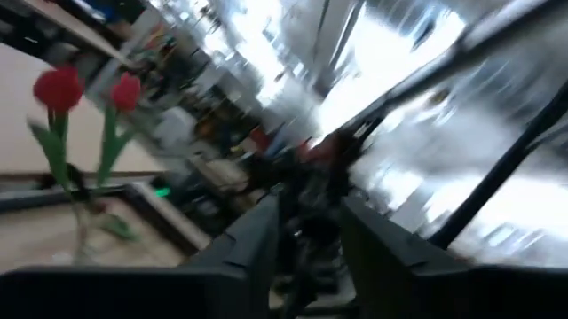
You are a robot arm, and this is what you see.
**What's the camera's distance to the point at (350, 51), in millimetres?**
It's 3493 millimetres away.

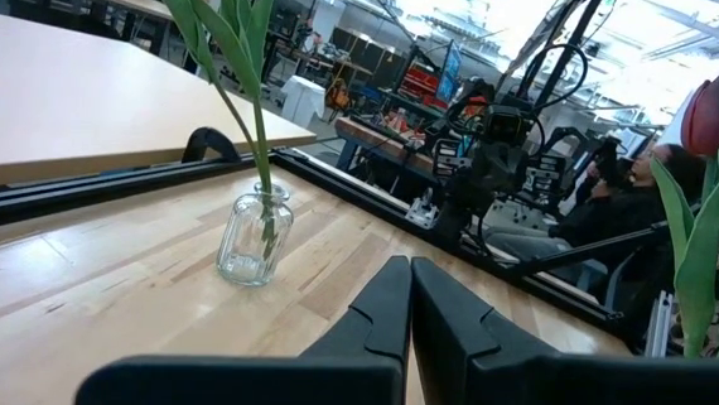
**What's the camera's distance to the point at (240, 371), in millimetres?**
It's 35 millimetres away.

